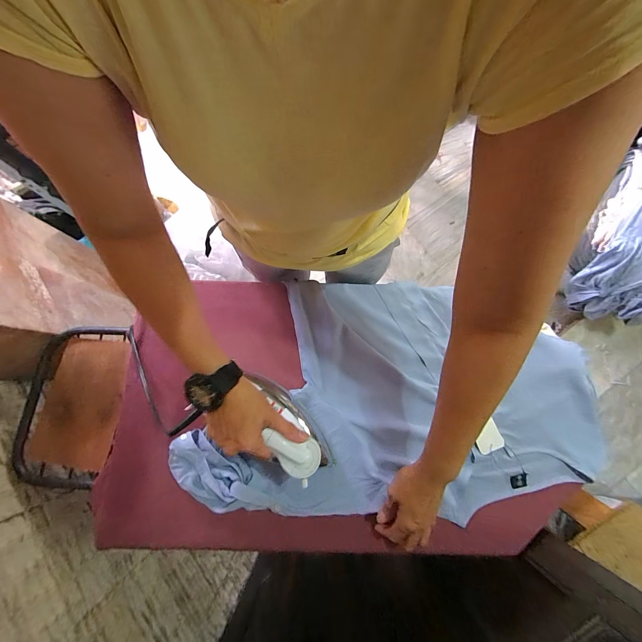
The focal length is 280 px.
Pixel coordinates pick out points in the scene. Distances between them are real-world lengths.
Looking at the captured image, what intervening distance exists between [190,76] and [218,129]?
0.034 meters

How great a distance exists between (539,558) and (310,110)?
0.652 m

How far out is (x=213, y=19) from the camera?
0.526 feet

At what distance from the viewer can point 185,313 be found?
34.3 cm

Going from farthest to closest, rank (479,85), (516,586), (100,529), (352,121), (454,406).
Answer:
1. (516,586)
2. (100,529)
3. (454,406)
4. (352,121)
5. (479,85)

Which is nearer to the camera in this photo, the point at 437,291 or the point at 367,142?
the point at 367,142

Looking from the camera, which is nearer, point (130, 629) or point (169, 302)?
point (169, 302)

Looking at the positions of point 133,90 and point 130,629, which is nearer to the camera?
point 133,90

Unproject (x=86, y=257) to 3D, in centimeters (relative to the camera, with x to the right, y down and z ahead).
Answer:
(-70.7, -19.3, 85.7)

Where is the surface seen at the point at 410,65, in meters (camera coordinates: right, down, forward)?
(0.056, -0.160, 0.177)

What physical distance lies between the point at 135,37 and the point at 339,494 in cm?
55.9

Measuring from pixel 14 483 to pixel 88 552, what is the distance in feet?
0.613

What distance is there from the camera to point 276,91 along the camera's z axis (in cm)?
19.5

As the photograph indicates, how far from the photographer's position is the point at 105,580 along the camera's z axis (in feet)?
1.748

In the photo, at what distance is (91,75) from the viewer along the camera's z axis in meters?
0.188

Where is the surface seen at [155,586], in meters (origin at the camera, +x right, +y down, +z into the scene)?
(-0.353, 0.566, 0.605)

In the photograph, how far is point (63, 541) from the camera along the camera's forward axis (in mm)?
513

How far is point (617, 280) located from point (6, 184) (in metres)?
2.498

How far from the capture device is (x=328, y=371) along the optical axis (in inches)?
20.59

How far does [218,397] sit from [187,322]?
3.88 inches

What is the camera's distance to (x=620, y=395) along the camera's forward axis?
1284 millimetres

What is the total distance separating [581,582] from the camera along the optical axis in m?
0.373

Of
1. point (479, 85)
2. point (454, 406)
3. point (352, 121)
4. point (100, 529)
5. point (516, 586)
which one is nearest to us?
point (479, 85)
